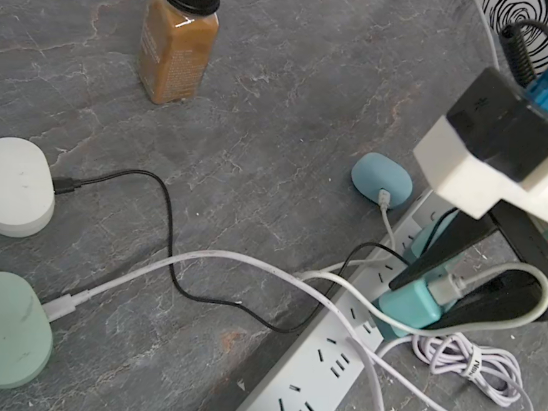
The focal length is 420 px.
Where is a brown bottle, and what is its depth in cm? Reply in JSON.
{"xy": [179, 34], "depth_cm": 29.9}
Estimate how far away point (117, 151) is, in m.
0.33
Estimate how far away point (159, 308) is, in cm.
28.6
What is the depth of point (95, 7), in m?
0.38
